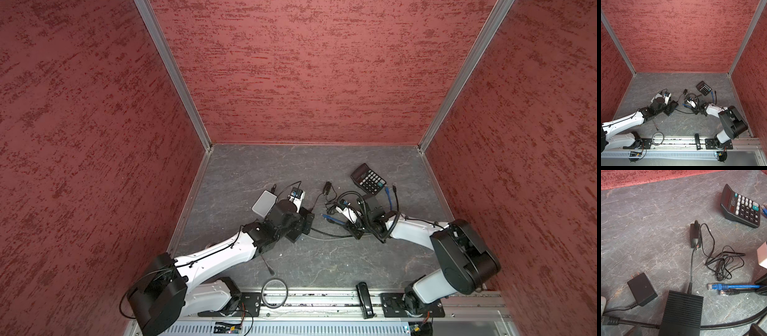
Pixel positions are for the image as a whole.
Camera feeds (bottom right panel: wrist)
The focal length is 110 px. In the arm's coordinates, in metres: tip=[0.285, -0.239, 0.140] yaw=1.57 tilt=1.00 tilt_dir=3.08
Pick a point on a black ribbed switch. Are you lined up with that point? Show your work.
Black ribbed switch: at (680, 326)
Spot straight below the gripper: (687, 334)
Error right in the image ≈ -0.012 m
Error up in the image ≈ 0.011 m
Image right, in the arm's axes = (cos(yaw), sin(yaw)) = (cos(1.57), sin(1.57)) = (0.001, 1.000)
Image up, in the arm's axes = (-sin(yaw), cos(yaw)) = (-1.000, 0.001)
Move = error right × image right + error up × image up = -0.012 × (0.001, 1.000) + 0.011 × (-1.000, 0.001) = (-0.011, -0.012) m
Target = tip + move = (0.285, -0.239) + (-0.011, -0.012) = (0.274, -0.251) m
Distance to move = √((-0.011)² + (-0.012)²) = 0.016 m
Lined up (within 0.02 m)? 0.016 < 0.02, so yes
